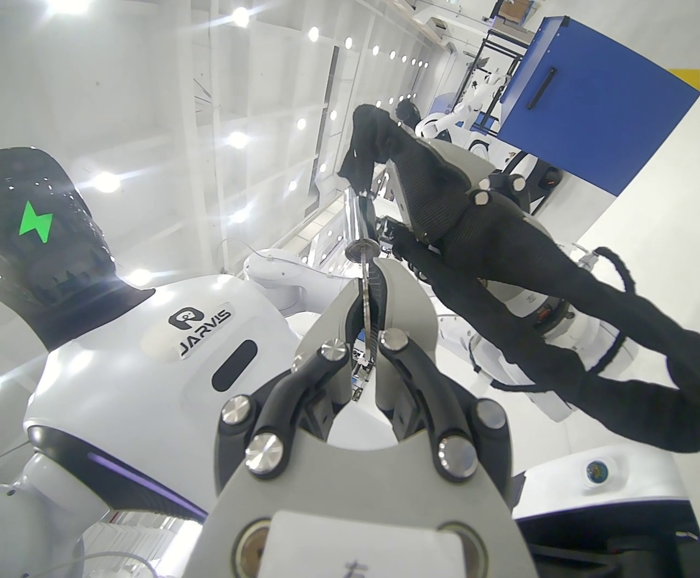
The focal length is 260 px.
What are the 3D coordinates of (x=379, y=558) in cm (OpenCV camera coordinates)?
(0.3, 4.8, 4.2)

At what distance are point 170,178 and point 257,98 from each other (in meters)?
1.663

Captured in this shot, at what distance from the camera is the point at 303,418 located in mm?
72

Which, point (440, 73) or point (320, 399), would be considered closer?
point (320, 399)

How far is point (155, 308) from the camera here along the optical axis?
31.5cm

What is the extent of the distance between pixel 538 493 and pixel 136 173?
157.06 inches

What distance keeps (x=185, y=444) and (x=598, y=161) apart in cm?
172.4

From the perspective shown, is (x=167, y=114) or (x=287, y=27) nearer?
(x=167, y=114)

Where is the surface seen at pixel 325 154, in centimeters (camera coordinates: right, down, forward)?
(-66.7, -254.8, 543.7)

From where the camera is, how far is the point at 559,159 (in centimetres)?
125.1

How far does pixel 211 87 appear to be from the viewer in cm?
301.0

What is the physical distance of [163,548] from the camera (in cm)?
283.2

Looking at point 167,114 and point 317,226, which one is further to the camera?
point 317,226

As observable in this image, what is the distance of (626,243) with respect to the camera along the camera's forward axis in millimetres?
473

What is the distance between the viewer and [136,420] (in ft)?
0.759

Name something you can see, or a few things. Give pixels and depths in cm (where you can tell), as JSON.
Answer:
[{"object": "lock", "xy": [357, 215]}, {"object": "key", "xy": [366, 292], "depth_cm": 11.8}]

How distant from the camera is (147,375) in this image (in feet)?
0.826

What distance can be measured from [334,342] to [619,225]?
0.703 meters
